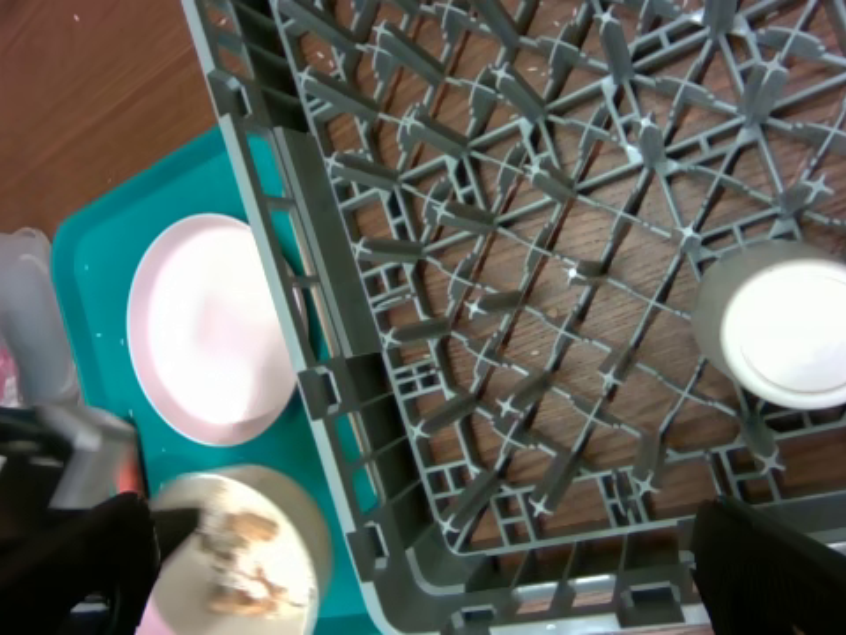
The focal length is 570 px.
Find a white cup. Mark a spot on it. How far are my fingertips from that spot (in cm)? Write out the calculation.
Where the fingertips would meet: at (423, 525), depth ≈ 9.5 cm
White cup: at (797, 332), depth ≈ 20.9 cm
Ahead = object depth - fingertip depth = 20.9 - 9.5 = 11.4 cm
Right of the fingertips ≈ 13.7 cm
Down from the fingertips ≈ -2.8 cm
Distance = sqrt(ahead^2 + right^2 + down^2) = sqrt(11.4^2 + 13.7^2 + (-2.8)^2) = 18.0 cm
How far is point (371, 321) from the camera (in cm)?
39.9
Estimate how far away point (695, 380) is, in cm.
32.3
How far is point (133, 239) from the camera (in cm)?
51.6
